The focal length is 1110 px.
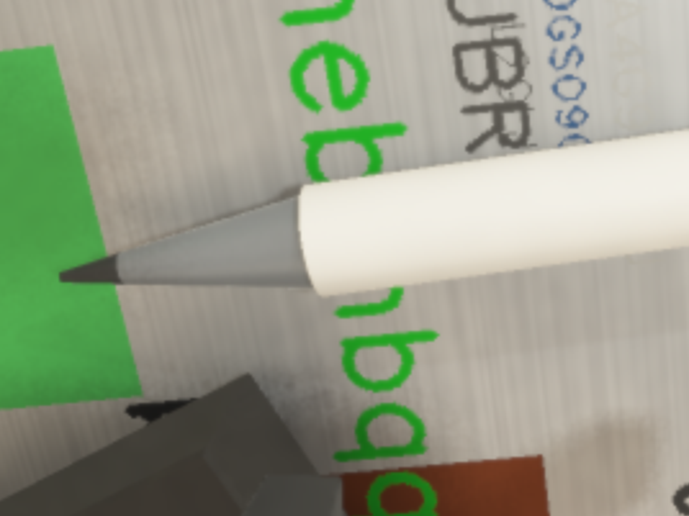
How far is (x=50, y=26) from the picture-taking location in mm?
159

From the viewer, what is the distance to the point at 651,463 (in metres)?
0.166

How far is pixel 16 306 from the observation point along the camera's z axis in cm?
17.4

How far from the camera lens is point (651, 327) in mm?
159

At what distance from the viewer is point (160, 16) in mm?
156

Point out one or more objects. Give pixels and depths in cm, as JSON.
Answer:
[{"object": "marker", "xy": [587, 201], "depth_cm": 13.9}]
